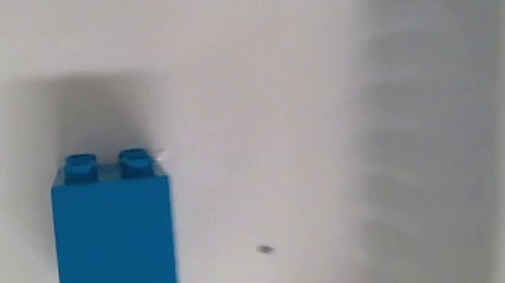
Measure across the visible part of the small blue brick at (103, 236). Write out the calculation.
Physical span ≈ 3.0 cm
Edges: (56, 241), (173, 229)
Apparent span = √((173 - 56)² + (241 - 229)²) = 118 px
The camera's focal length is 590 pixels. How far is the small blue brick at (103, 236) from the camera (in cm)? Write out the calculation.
Distance = focal length · physical span / apparent span = 590 · 3.0 / 118 = 15.0 cm
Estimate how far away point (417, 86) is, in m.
0.168
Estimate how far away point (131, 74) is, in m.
0.184
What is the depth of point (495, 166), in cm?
14.0
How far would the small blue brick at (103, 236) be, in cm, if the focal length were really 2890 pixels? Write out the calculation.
Distance = focal length · physical span / apparent span = 2890 · 3.0 / 118 = 73.5 cm
